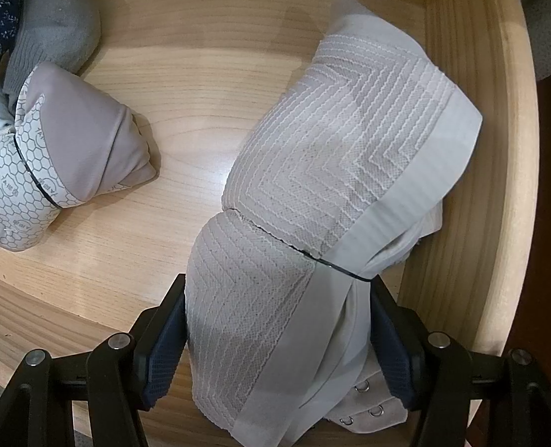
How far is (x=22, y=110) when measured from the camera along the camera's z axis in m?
0.09

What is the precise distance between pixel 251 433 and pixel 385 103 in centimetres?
10.7

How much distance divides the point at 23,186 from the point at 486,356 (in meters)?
0.16

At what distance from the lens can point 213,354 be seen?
0.09 metres

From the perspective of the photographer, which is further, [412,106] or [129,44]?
[129,44]

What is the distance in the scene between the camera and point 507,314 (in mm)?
71

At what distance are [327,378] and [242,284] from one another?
4.0 cm

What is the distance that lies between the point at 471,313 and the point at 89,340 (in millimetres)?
167

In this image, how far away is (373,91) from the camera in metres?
0.07

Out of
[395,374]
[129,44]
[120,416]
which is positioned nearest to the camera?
[120,416]

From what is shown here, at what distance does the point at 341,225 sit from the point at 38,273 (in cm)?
16.9

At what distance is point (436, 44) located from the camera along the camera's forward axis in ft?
0.36

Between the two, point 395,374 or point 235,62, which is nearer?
point 395,374

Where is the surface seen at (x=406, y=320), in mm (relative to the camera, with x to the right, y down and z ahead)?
(39, 30, 83)

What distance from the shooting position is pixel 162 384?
7.6cm

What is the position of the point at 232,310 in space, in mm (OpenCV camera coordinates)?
(-12, 25, 83)

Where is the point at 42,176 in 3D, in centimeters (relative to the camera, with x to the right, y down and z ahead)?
(-8.5, -1.5, 8.7)

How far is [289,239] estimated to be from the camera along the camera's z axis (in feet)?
0.25

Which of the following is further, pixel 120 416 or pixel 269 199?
pixel 269 199

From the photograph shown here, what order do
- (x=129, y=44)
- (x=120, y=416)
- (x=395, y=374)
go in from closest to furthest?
(x=120, y=416) < (x=395, y=374) < (x=129, y=44)

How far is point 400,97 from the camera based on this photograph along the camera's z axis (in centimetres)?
6.7

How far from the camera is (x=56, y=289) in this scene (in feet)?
0.45

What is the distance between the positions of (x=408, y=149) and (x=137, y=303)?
0.437 feet
